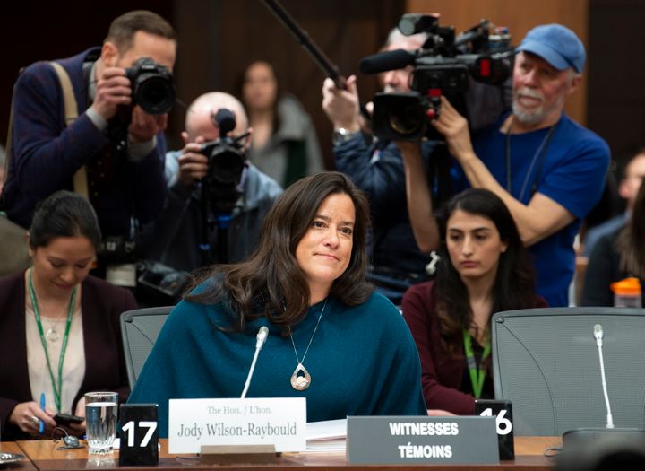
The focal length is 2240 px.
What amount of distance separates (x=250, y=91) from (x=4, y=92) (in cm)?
308

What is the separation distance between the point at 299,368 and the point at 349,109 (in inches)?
115

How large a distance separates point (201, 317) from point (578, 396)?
3.85 feet

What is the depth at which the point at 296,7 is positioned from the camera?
46.1ft

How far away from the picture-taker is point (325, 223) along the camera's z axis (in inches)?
222

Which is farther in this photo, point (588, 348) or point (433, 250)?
point (433, 250)

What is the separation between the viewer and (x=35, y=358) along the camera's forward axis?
274 inches

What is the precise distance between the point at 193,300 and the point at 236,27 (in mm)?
8735

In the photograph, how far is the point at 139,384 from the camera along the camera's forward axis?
5.44 meters

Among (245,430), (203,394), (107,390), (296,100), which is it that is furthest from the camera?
(296,100)

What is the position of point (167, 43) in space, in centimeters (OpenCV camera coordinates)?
(-53, -65, 766)

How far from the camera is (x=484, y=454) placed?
433 centimetres

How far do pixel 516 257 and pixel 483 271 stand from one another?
16 centimetres

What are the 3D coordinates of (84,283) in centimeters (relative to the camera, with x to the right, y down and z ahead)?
(-77, 15, 724)

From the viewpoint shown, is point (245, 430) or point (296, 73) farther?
point (296, 73)

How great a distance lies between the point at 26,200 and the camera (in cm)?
740

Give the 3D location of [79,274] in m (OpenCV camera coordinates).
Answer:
(-0.76, 0.12, 7.04)

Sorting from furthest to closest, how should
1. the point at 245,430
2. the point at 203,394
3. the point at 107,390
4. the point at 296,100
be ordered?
the point at 296,100, the point at 107,390, the point at 203,394, the point at 245,430

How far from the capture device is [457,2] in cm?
1280

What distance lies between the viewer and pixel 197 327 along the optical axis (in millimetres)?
5468

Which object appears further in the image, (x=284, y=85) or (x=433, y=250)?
(x=284, y=85)

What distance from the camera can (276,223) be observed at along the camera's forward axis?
5.64m

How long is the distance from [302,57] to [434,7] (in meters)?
1.67
